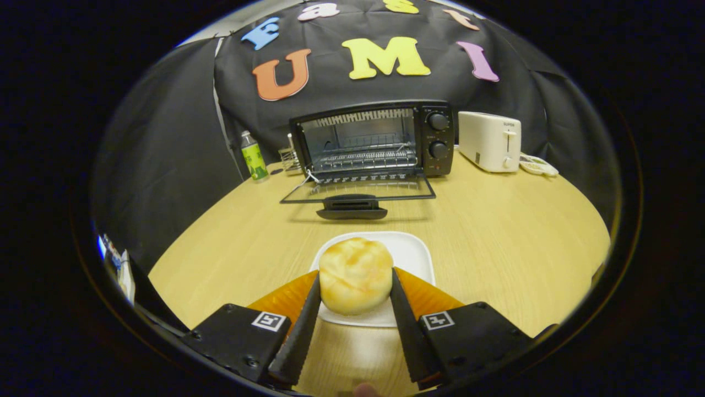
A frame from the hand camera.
Is distance camera to the green-labelled bottle at (x=253, y=157) smaller than 300 mm? (yes/no)

No

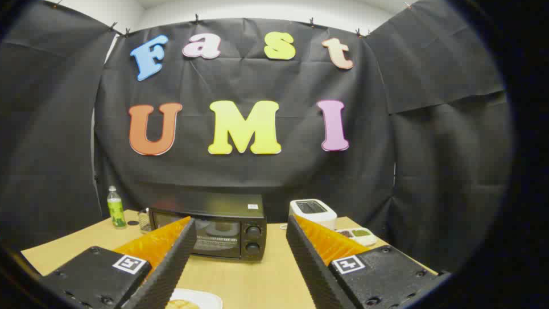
Is distance camera to the table at (x=250, y=285) smaller than 800 mm? (yes/no)

Yes

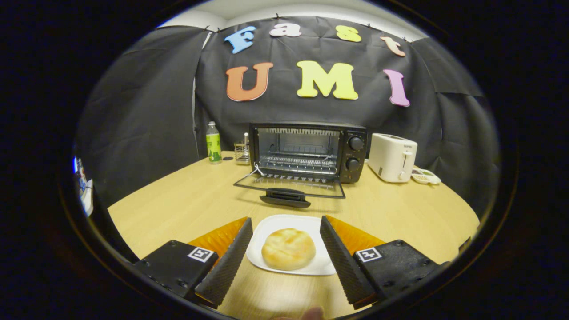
Is distance camera to the square white plate at (x=271, y=226) smaller than 500 mm? (yes/no)

Yes

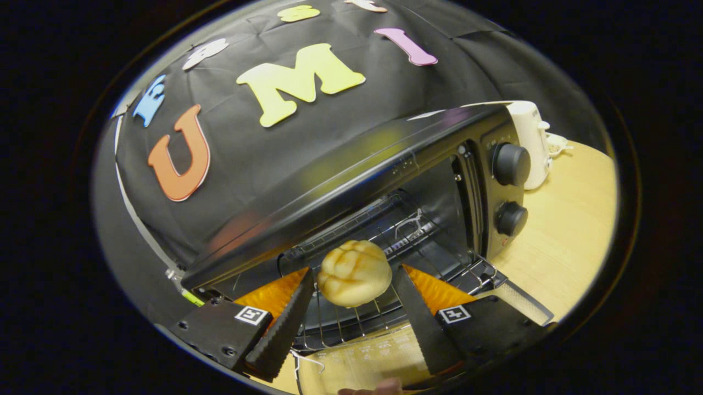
Is distance camera to point (x=391, y=97) smaller than 700 mm? (yes/no)

Yes

